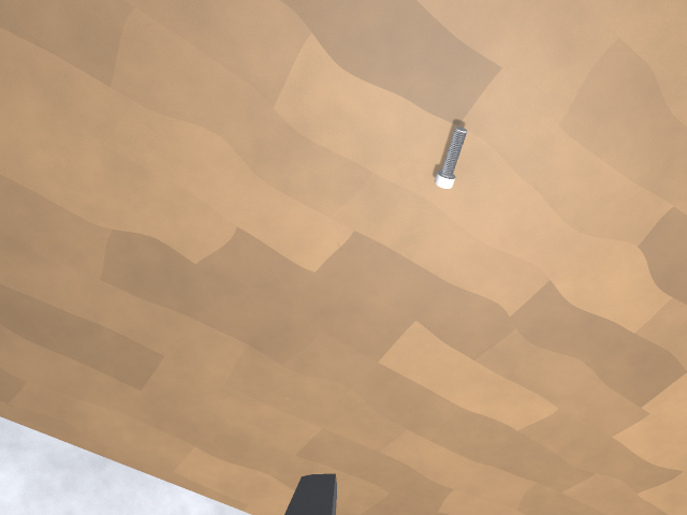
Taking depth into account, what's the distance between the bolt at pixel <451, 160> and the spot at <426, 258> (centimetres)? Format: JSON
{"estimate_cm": 8.1}

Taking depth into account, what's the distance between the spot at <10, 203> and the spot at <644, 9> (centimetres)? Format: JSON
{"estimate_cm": 42.4}

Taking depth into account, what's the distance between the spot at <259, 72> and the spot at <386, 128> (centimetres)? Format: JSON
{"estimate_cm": 8.4}

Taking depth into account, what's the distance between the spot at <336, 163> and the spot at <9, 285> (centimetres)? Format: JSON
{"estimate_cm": 27.5}

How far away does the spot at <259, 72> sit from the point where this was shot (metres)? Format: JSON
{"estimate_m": 0.337}

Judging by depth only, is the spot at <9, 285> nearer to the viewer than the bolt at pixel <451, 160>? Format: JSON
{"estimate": false}

